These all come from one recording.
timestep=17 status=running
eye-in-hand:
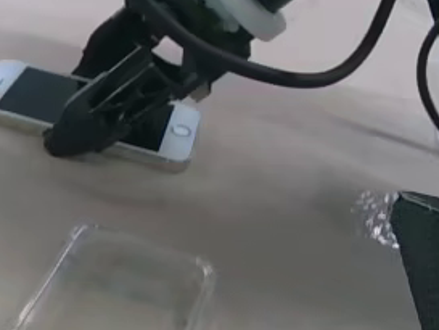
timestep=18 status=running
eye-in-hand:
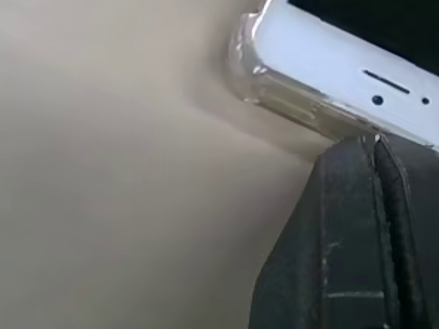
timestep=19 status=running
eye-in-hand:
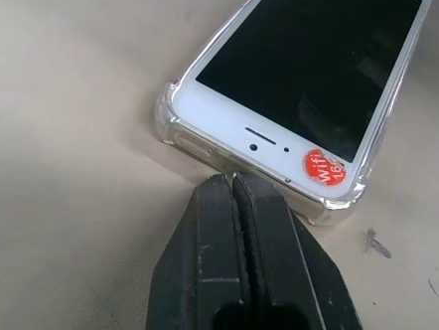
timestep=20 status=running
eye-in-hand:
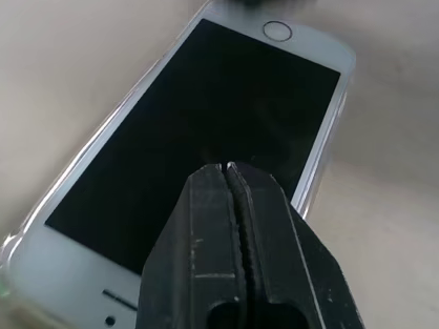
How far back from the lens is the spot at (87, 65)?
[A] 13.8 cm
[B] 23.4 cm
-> A
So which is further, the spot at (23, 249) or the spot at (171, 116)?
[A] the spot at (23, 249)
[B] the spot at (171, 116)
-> B
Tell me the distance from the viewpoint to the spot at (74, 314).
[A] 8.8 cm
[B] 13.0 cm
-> A
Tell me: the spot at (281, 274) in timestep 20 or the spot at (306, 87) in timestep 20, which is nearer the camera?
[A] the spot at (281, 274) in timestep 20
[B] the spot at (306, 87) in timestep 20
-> A
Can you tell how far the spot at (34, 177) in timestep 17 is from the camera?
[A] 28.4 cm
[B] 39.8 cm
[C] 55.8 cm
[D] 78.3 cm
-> A
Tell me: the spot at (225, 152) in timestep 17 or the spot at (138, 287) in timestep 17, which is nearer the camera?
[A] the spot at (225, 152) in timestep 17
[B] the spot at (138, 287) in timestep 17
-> B
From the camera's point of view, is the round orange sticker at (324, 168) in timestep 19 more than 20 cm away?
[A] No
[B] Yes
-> A
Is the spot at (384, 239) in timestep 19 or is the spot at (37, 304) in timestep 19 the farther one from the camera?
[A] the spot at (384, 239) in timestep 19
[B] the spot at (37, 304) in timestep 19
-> A
